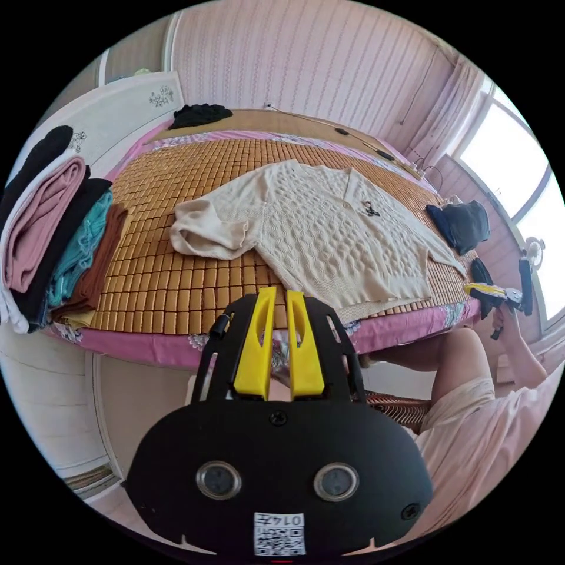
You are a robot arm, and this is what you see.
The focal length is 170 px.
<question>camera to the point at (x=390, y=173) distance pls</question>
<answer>73.2 centimeters</answer>
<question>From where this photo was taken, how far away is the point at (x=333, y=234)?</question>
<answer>37.3 centimeters</answer>
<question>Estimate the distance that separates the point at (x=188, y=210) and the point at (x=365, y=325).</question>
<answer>45.0 centimeters</answer>
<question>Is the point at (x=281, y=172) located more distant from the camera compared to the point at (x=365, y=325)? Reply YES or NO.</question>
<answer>YES</answer>
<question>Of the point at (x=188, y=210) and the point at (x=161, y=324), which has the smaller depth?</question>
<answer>the point at (x=161, y=324)</answer>
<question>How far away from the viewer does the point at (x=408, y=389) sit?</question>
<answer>82.3 centimeters</answer>
